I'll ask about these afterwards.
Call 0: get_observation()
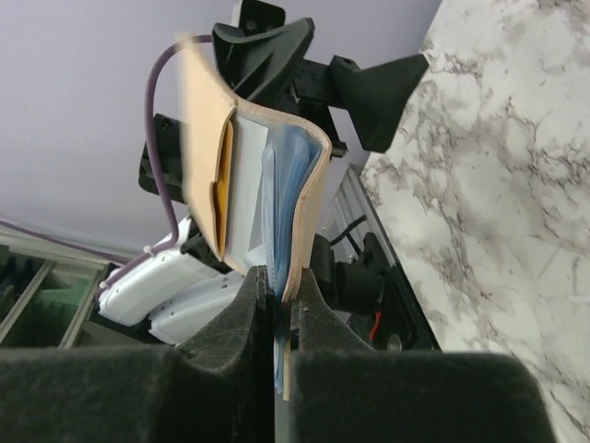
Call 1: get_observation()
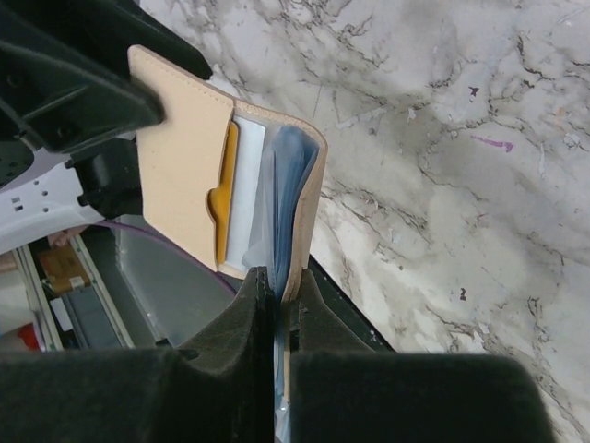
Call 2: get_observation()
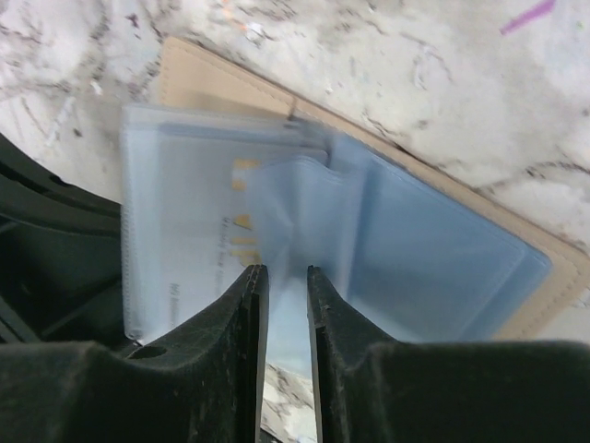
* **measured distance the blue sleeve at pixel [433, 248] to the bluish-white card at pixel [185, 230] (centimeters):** 8.3
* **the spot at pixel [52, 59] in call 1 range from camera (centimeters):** 16.8
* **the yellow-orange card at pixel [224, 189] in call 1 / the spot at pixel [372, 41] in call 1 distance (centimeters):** 18.4
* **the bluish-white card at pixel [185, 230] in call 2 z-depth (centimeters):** 13.6
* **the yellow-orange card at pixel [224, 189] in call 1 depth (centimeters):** 17.7
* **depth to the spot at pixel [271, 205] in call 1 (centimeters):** 13.0
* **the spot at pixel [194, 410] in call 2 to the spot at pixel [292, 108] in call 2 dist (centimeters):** 10.8
